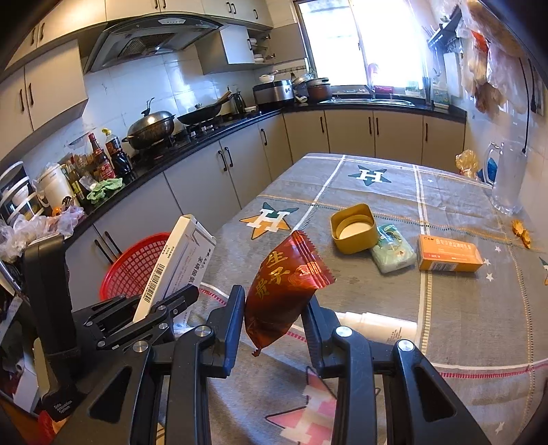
**Question:** need width of the dark red wrapper
**Answer:** 32 mm wide.

**Question:** Next: the dark red wrapper or the orange box, which is closer to the camera?
**Answer:** It's the dark red wrapper.

